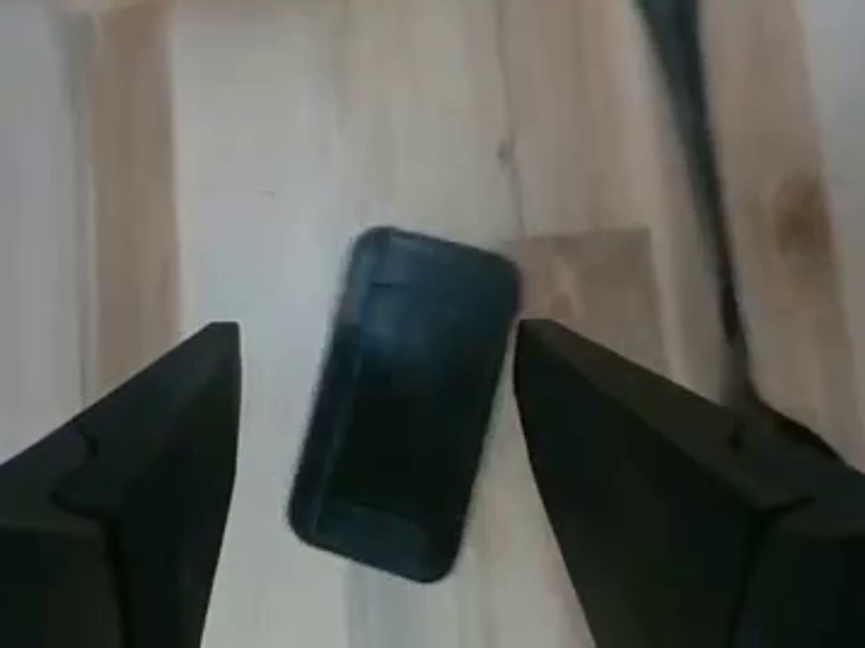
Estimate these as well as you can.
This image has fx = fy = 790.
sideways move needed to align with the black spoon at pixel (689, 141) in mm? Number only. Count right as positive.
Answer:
+88
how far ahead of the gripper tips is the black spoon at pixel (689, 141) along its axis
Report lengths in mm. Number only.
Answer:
105
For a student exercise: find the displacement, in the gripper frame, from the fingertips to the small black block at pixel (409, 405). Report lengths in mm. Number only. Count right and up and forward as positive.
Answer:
[+5, -19, +18]
